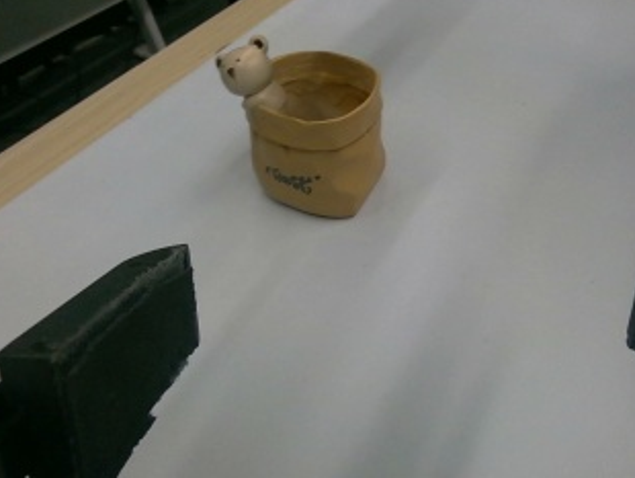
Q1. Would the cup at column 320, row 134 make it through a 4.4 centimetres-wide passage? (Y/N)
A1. N

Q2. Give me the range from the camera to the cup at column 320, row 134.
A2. Somewhere near 23.2 centimetres.

